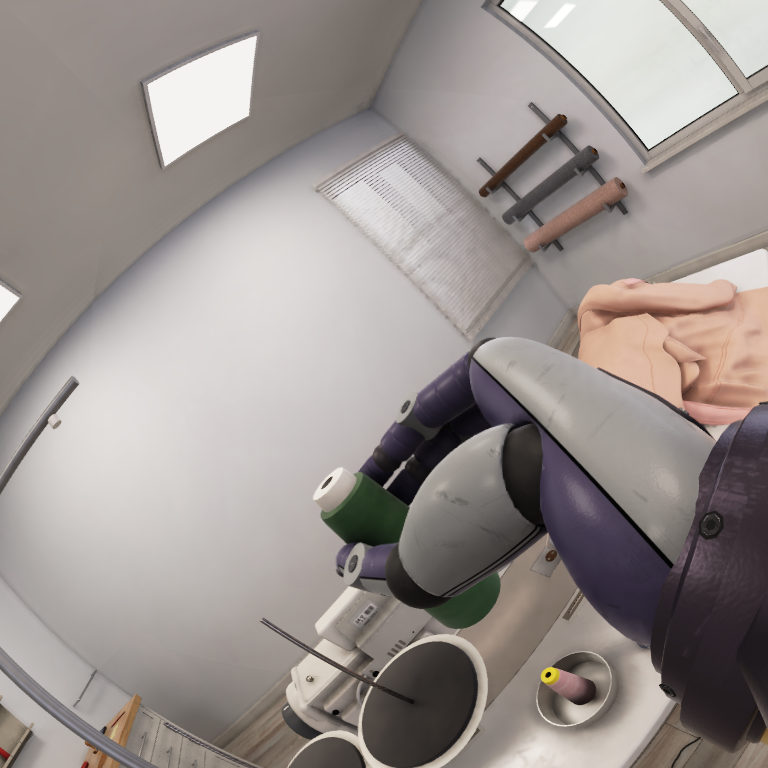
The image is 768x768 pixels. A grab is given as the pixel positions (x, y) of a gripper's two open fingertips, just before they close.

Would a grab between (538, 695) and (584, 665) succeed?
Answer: Yes

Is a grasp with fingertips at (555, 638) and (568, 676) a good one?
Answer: No

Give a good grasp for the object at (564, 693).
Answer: [[551, 698], [573, 665]]

